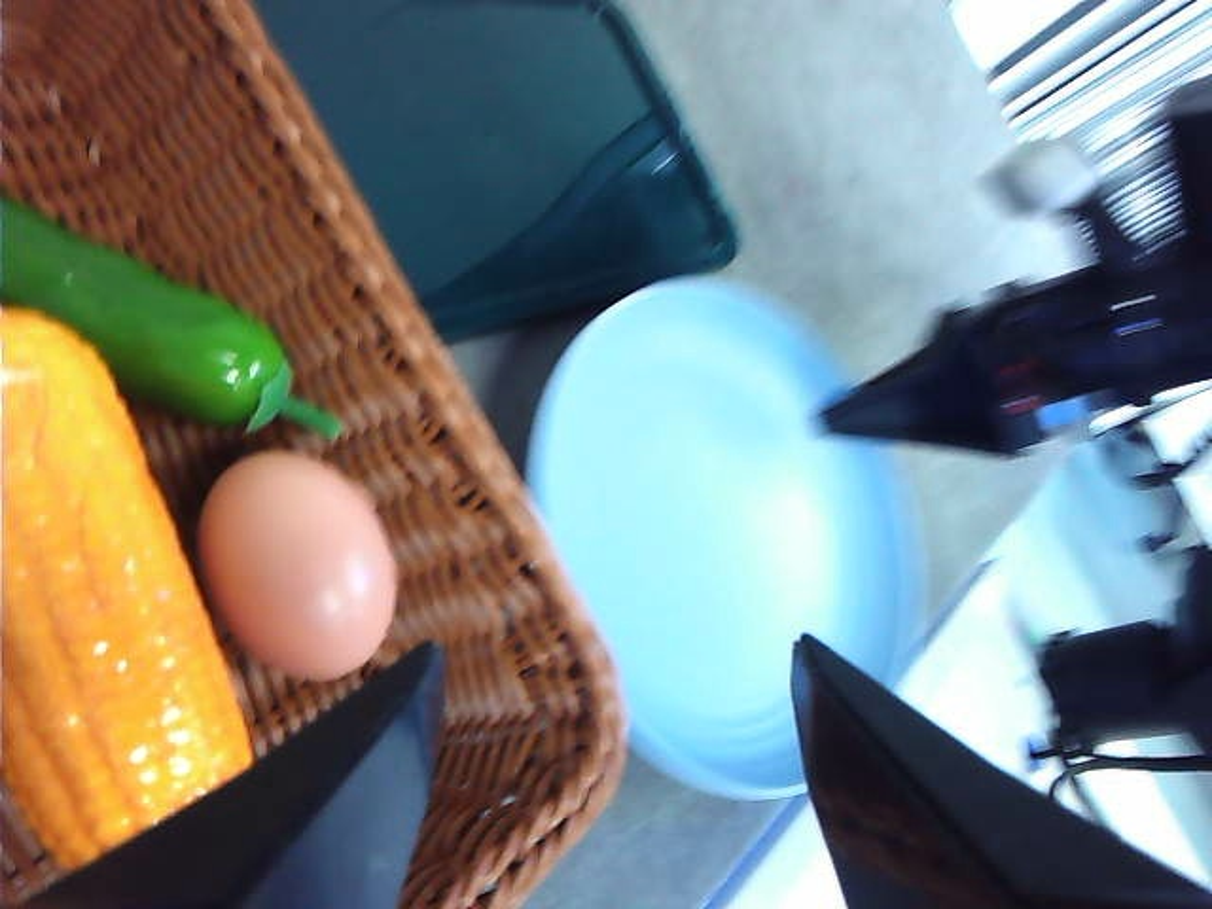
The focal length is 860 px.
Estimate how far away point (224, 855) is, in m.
0.073
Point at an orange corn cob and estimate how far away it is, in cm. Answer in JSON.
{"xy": [124, 728], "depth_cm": 17.0}
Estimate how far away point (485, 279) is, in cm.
34.0
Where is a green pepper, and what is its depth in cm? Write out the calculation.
Position in the image: (182, 351)
Edges: (132, 397), (183, 287)
Size in the image = √((183 − 132)² + (397 − 287)²) = 121 px
Actual size ≈ 3.0 cm
Distance from the camera = focal length × actual size ÷ size in the image = 860 × 3.0 ÷ 121 = 21.3 cm
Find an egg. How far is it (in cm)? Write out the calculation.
Position in the image: (296, 559)
Edges: (297, 455), (297, 675)
Size in the image = 675 − 455 = 220 px
Actual size ≈ 5.5 cm
Distance from the camera = focal length × actual size ÷ size in the image = 860 × 5.5 ÷ 220 = 21.5 cm
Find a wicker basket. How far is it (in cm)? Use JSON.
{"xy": [158, 124], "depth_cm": 24.5}
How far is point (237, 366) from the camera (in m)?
0.217
